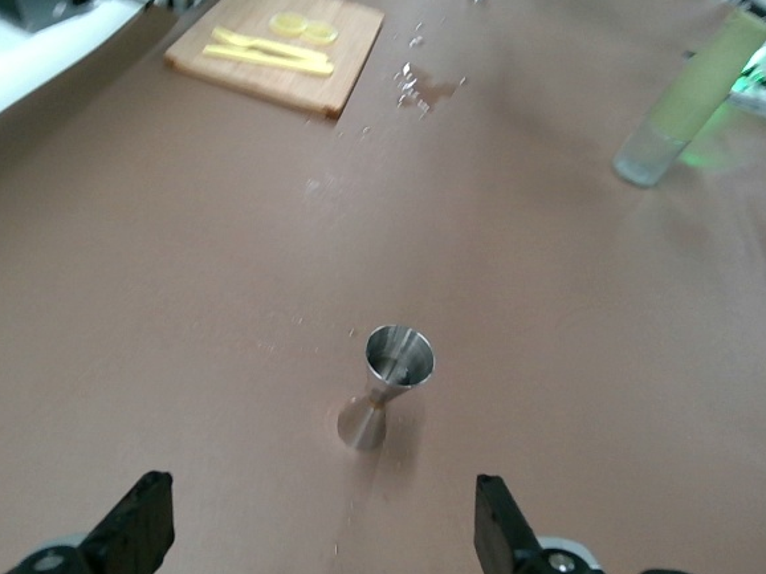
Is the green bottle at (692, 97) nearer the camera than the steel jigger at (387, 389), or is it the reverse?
Looks like the steel jigger.
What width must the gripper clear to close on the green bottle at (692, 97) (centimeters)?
6.1 cm
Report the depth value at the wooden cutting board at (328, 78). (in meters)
About 0.707 m.
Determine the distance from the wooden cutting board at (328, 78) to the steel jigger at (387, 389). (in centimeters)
I get 51.9 cm.
